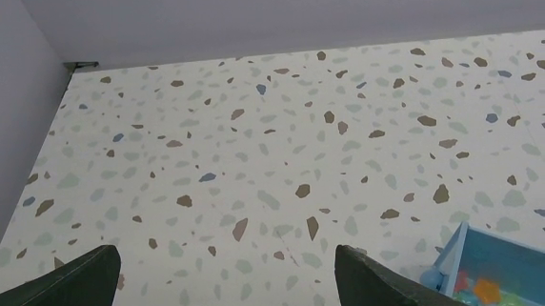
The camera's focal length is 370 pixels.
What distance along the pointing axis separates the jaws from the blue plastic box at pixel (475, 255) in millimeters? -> 80 mm
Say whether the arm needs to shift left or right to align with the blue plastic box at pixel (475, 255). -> Right
